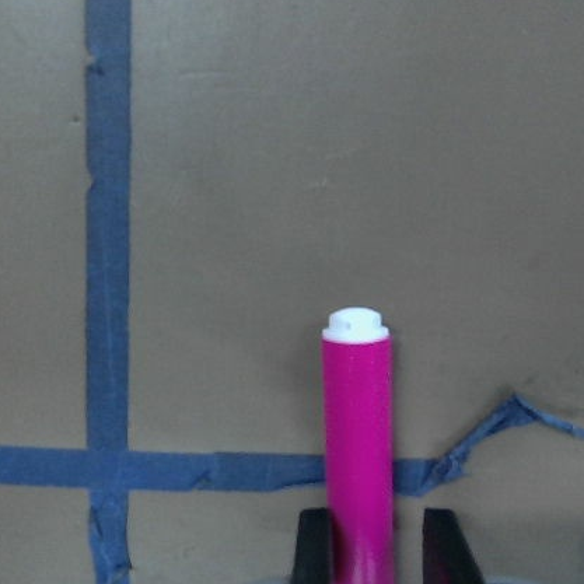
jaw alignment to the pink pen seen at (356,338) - left by 1 centimeter; up by 6 centimeters
